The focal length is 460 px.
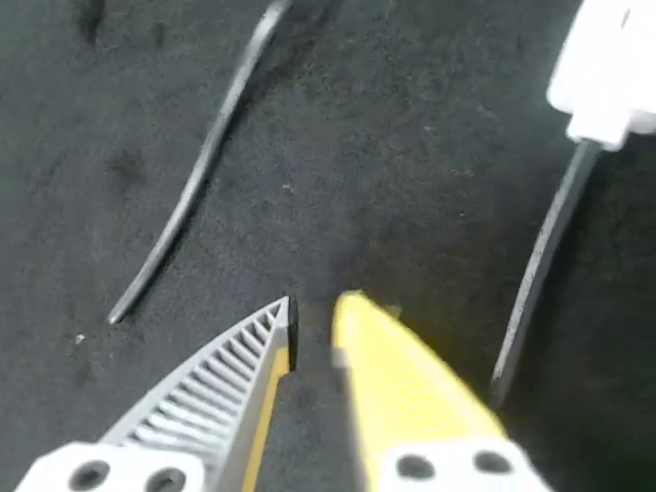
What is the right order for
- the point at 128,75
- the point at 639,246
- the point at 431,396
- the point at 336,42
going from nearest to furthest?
the point at 431,396
the point at 639,246
the point at 336,42
the point at 128,75

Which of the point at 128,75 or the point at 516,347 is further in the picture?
the point at 128,75

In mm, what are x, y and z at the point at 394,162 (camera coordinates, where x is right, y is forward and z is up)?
(23, 139, 23)

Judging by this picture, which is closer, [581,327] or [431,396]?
[431,396]

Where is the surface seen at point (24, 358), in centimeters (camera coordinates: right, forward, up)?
(-11.0, 17.5, -4.4)

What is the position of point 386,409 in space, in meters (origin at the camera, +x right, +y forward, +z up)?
(0.013, 0.090, -0.033)

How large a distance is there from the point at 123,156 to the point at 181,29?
50 millimetres

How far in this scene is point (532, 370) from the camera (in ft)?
0.404

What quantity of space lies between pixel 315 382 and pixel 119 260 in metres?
0.082

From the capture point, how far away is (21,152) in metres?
0.184

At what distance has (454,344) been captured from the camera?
0.130 metres

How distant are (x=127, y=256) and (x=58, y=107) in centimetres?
6.7

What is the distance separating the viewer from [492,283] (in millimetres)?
128

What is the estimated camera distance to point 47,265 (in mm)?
175

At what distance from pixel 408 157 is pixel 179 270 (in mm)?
84

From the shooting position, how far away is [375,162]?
0.140m

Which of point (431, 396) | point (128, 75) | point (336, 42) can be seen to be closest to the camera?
point (431, 396)

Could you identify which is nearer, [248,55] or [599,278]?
[599,278]

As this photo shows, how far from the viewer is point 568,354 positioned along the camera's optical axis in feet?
0.397

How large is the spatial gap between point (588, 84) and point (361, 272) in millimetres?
75

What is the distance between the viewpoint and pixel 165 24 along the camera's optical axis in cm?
16.8

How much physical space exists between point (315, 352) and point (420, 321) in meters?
0.033

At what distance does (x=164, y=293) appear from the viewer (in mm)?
159
